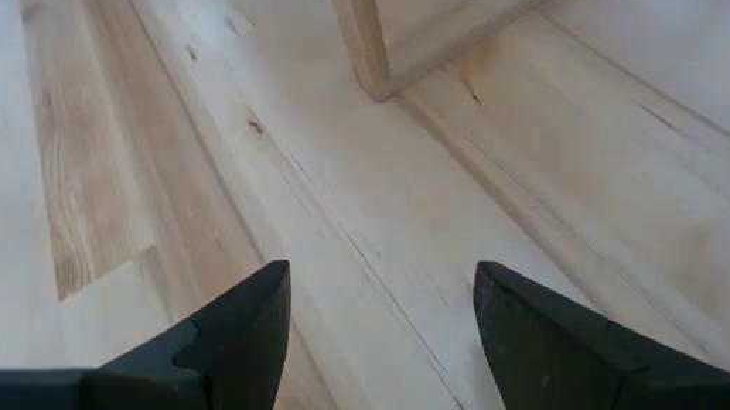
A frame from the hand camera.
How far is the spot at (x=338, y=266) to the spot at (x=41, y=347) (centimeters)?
About 10.7 centimeters, straight-line.
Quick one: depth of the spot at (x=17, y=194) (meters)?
0.193 meters from the camera.
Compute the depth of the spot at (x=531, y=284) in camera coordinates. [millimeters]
Approximately 93 millimeters.
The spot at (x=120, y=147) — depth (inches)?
It's about 7.6 inches away.
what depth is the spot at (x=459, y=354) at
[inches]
That's 4.6 inches.
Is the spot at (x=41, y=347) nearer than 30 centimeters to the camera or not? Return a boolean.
true
